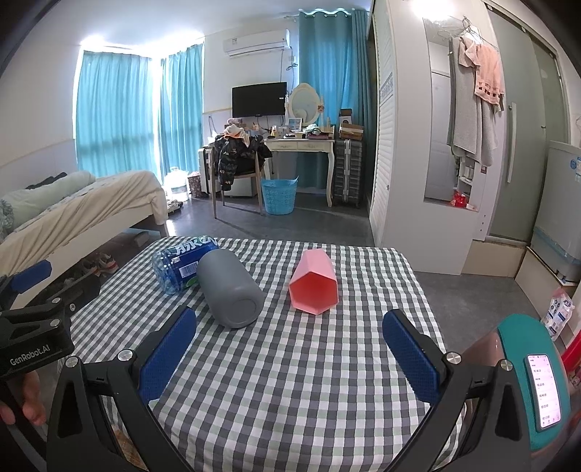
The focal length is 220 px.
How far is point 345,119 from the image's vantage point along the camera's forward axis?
86.42 inches

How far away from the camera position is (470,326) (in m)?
0.802

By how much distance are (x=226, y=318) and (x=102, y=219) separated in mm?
1404

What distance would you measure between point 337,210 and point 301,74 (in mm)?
1717

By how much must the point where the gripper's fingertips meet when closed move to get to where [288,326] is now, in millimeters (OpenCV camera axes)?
(-3, 70, 145)

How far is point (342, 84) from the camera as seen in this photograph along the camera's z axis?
206.0 centimetres

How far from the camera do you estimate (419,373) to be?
63 millimetres

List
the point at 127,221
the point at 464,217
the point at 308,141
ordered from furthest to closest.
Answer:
the point at 308,141, the point at 127,221, the point at 464,217

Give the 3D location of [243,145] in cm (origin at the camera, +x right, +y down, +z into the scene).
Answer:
(-37.7, -78.4, 164.5)

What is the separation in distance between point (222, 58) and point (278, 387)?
3.490 metres

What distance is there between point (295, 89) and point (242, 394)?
2.754 metres

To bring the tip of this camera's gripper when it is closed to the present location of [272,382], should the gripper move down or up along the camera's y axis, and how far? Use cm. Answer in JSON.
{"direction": "down", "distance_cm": 10.7}

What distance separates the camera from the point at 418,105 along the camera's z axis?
2.683 ft

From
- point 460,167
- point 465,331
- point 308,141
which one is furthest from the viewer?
point 308,141

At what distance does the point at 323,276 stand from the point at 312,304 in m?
0.046

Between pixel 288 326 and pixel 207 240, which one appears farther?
pixel 207 240

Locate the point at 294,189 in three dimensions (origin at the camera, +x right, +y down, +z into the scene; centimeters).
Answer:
(3.7, -50.1, 204.9)

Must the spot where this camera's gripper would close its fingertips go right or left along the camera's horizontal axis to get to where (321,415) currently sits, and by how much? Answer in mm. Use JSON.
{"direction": "right", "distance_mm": 29}

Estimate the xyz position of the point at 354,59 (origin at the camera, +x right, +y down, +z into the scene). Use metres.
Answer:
(0.738, -2.102, 1.841)

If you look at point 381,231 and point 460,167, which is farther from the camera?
point 381,231

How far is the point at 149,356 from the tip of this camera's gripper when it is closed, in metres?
0.085

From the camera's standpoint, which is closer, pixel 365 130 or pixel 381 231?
pixel 381 231

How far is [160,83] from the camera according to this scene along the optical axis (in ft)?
8.409

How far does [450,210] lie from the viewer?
0.995m

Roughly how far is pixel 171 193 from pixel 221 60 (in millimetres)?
2011

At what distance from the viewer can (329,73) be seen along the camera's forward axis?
6.689 ft

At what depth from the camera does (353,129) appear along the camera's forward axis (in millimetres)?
1969
